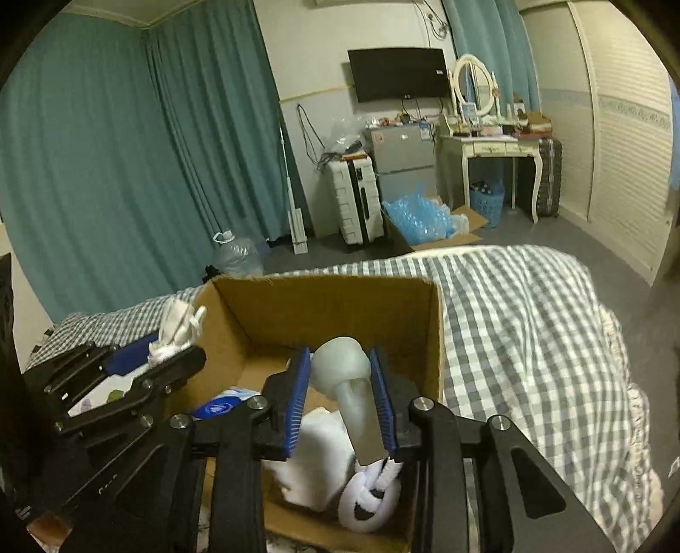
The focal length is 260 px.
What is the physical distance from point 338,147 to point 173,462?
170.8 centimetres

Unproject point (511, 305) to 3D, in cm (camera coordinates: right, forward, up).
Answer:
(19.5, 25.1, -2.3)

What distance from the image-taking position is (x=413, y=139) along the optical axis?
1.440 meters

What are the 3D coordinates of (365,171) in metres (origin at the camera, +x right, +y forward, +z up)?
(0.156, 1.487, 0.695)

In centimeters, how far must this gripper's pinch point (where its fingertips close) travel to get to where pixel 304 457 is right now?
8.7

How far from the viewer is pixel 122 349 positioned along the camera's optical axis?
11.9 centimetres

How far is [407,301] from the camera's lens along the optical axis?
208 millimetres

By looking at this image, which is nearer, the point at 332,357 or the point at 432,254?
the point at 332,357

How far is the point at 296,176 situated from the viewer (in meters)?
1.874

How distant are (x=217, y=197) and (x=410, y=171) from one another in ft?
4.955

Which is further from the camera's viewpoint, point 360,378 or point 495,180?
point 495,180

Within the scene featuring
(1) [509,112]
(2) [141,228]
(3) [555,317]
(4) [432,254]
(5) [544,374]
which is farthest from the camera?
(1) [509,112]

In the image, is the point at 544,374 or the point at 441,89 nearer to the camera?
the point at 544,374

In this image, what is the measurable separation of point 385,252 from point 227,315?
1.556 m

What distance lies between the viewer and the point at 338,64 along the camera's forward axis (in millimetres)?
1380

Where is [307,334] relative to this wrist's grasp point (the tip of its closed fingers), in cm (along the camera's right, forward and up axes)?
(-3.4, 13.4, -1.3)

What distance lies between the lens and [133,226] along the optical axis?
3.777 ft

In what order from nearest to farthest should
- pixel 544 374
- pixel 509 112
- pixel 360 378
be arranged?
pixel 360 378 → pixel 544 374 → pixel 509 112

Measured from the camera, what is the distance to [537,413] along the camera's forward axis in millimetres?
136

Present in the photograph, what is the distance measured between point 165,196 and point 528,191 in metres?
2.804

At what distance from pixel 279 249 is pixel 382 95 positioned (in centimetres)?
147.1

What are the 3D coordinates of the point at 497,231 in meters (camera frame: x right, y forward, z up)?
(1.155, 1.640, 0.397)

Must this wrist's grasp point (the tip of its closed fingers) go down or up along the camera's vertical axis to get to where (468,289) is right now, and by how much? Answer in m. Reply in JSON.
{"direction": "up", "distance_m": 0.032}

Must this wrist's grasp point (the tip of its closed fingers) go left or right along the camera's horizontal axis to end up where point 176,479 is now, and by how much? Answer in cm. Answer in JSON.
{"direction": "left", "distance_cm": 4.2}

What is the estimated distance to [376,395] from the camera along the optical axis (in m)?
0.091

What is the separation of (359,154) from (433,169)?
521 mm

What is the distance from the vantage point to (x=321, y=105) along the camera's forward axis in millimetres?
1565
